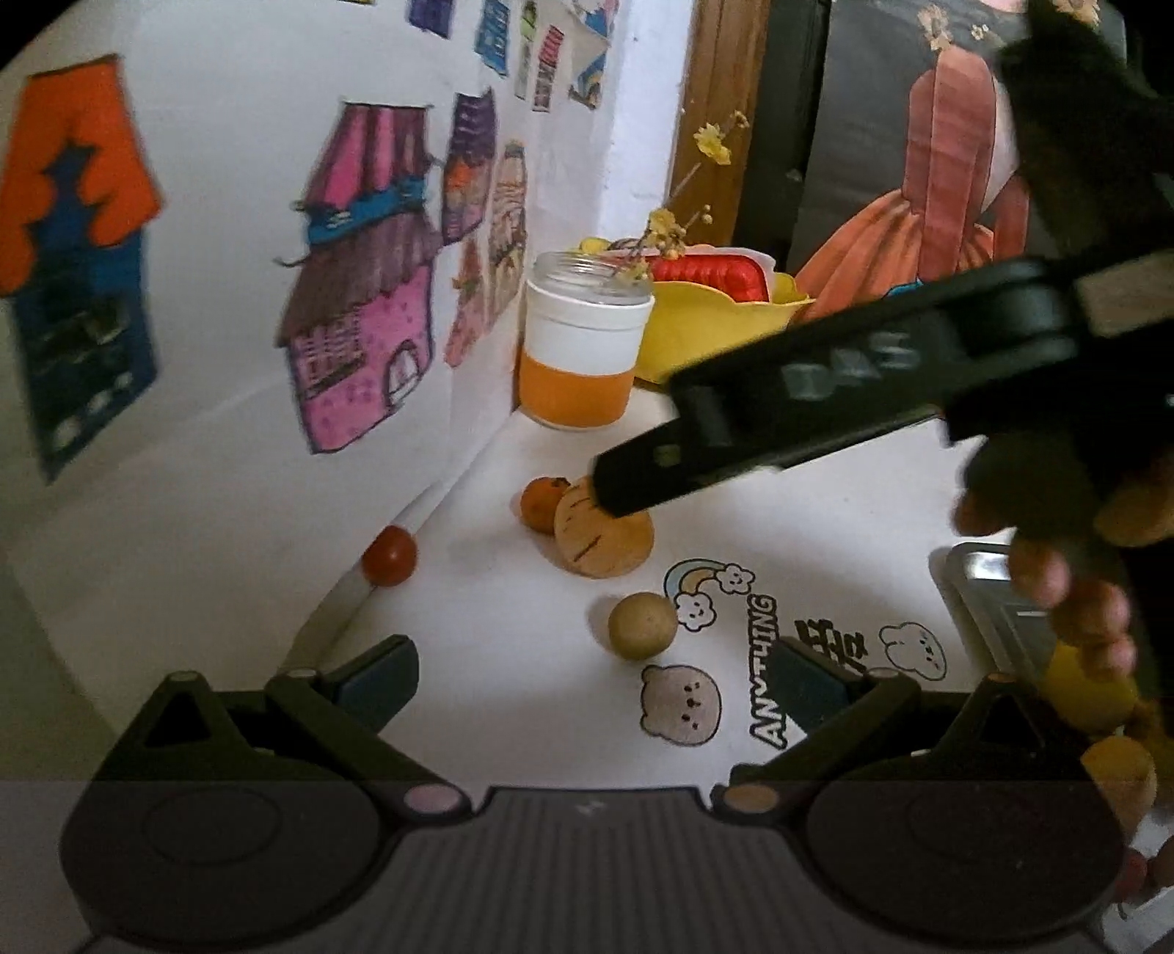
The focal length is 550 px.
(1) Quick check: width of the orange-and-white jar? Tell me briefly.
Solution: I'd say 0.074m.
(2) Give an estimate of the distance between the yellow bowl at pixel 695,323 and the orange-and-white jar at pixel 588,312. Tell me briefly.
Solution: 0.102m
(3) Tell me which of the orange-and-white jar and the yellow bowl is more distant from the lens. Tell me briefly.
Solution: It would be the yellow bowl.
